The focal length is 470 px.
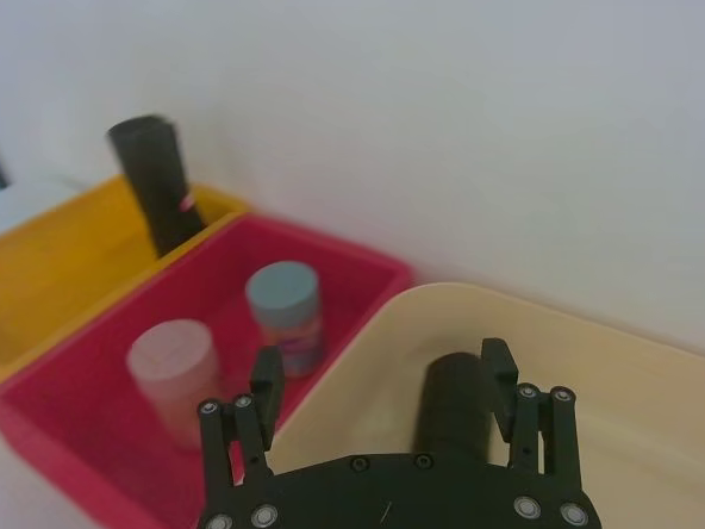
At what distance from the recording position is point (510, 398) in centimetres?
15.0

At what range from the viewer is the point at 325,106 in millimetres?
340

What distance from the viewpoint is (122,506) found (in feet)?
0.74

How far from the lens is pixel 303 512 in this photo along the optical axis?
103 millimetres

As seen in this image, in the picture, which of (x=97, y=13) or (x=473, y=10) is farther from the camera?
(x=97, y=13)

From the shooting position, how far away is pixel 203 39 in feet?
1.21

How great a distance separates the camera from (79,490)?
0.771 feet

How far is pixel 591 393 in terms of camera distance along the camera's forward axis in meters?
0.31

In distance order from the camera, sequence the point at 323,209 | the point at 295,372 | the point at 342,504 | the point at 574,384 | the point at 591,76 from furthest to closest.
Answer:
the point at 323,209 > the point at 295,372 > the point at 574,384 > the point at 591,76 > the point at 342,504

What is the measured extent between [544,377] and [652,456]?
0.253 feet

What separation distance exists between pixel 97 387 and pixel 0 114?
534 millimetres

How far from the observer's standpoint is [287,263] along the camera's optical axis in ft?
1.12

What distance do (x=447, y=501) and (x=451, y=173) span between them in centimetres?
24.4

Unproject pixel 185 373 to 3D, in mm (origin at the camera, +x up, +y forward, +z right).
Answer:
(-64, 274, -98)

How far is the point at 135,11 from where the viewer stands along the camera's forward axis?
0.39 m

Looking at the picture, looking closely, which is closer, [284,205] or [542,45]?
[542,45]

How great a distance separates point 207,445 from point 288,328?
186 mm

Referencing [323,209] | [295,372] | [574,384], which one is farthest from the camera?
[323,209]

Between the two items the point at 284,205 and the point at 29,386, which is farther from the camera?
the point at 284,205

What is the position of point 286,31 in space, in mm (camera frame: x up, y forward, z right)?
(160, 323, -45)

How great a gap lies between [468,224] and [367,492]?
0.820 ft

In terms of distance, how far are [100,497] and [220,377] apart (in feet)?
0.31

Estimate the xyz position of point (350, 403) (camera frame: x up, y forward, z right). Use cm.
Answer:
(-9.0, 30.3, -0.1)
